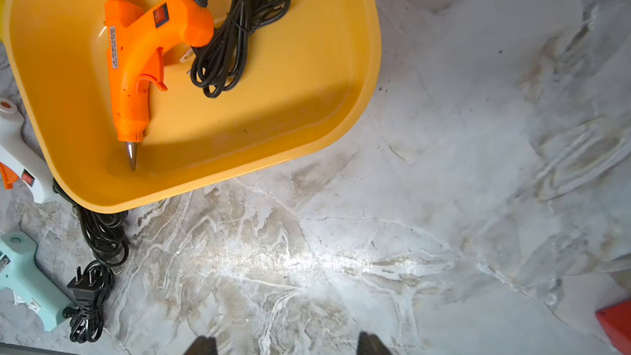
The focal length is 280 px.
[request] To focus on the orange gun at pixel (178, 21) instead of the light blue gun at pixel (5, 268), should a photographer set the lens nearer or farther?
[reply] nearer
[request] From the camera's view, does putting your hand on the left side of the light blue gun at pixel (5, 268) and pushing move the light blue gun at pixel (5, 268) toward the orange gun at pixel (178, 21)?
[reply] yes
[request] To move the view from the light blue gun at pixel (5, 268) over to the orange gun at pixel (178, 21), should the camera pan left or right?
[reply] right
